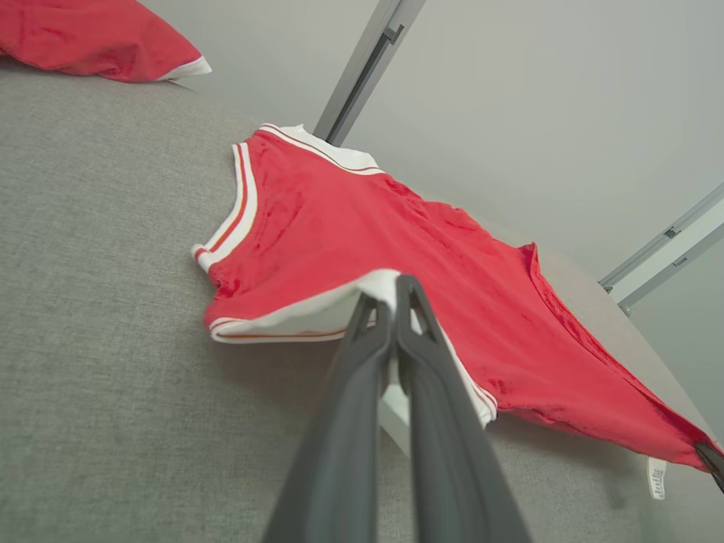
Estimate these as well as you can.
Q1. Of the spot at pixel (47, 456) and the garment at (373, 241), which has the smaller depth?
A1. The spot at pixel (47, 456) is the nearer one.

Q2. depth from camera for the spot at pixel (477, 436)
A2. I'd say 6.4 cm.

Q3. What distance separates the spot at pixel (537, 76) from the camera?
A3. It's about 71.3 cm away.

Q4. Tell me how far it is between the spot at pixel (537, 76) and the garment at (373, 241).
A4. Looks like 63.0 cm.

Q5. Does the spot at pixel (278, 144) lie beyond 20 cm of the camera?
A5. yes

